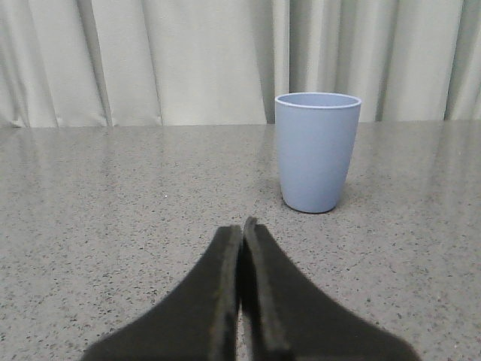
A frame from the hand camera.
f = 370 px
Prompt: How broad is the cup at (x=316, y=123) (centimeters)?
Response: 6.8

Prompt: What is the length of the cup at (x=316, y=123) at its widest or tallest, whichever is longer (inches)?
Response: 4.8

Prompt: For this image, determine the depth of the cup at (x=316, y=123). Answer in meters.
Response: 0.311

